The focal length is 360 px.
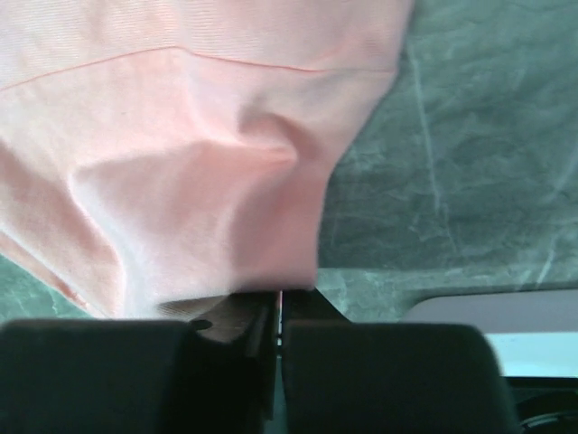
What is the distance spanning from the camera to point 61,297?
20.2 cm

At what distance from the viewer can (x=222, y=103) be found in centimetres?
10.6

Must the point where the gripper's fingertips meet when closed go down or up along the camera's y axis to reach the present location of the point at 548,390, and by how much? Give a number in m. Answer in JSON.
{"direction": "down", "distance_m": 0.061}

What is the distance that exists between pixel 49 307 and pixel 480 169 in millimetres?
243

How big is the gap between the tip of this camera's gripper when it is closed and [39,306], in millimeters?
169

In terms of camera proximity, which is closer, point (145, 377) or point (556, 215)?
point (145, 377)

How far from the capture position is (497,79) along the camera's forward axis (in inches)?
3.73

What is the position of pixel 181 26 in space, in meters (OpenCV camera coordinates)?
(-0.032, -0.052, 0.097)

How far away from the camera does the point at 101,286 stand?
143 mm

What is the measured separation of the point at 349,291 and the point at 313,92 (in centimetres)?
9.1

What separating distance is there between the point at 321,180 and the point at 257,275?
38 mm

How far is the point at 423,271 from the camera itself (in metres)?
0.143

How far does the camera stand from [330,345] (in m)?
0.032

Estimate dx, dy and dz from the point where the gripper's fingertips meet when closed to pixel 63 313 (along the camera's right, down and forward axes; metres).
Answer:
(-0.137, 0.041, 0.065)

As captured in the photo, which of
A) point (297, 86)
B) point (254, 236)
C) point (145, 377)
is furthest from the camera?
point (254, 236)

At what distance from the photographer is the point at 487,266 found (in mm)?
135

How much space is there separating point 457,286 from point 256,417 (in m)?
0.103

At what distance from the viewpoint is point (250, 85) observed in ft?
0.330

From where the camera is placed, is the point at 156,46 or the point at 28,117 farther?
the point at 28,117

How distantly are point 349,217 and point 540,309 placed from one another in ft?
0.258

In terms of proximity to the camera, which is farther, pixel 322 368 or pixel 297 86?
pixel 297 86

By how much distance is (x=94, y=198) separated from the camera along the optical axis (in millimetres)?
132

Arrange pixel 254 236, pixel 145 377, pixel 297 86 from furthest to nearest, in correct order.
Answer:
pixel 254 236, pixel 297 86, pixel 145 377

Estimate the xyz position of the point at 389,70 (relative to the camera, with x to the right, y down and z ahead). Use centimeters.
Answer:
(2.5, -3.9, 9.6)

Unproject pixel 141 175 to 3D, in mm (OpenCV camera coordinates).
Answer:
(-56, -14, 127)

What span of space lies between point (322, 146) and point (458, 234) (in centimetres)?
6.0

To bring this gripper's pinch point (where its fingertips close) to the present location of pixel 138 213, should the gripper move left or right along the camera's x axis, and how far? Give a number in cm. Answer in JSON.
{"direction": "left", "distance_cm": 5.3}
